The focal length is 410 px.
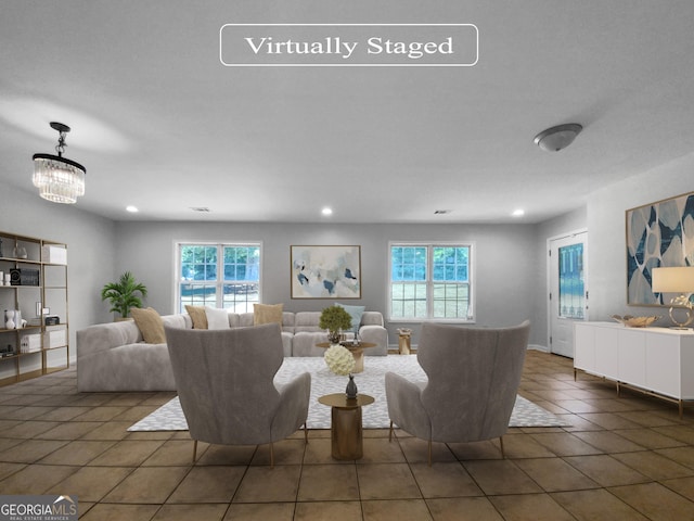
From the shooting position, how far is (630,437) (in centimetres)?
313

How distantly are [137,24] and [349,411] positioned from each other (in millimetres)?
2535

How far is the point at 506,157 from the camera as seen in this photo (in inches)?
160

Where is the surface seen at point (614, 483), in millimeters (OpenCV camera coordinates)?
(1564, 1304, 2373)

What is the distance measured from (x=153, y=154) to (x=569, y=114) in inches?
145

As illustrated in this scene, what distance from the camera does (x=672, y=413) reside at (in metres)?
3.79

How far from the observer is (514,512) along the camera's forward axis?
206cm

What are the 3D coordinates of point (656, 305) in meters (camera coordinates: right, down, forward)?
(3.32, 0.48, 4.35)

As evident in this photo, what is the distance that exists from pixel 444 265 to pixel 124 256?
6.29 metres

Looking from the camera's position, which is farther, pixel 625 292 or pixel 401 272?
pixel 401 272

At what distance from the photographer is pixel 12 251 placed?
534cm

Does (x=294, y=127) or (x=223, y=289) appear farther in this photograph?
(x=223, y=289)

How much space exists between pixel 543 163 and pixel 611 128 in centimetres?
92

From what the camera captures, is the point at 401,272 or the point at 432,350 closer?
the point at 432,350

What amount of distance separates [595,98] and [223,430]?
130 inches

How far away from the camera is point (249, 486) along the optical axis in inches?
92.5

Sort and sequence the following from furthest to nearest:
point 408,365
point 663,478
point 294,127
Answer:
point 408,365, point 294,127, point 663,478

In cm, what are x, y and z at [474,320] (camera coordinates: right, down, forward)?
(255, 120, 812)

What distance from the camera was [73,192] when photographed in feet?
10.7

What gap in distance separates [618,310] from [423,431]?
3.75 meters

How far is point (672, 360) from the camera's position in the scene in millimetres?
3654

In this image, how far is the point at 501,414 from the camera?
8.54 ft

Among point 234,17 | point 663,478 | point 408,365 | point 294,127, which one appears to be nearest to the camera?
point 234,17
